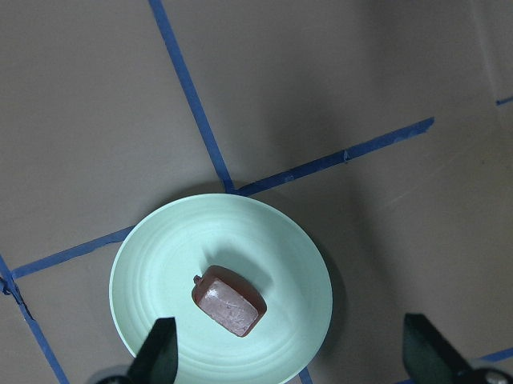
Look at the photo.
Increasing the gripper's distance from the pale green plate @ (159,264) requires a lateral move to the right.
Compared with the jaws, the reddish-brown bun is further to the left in the image.
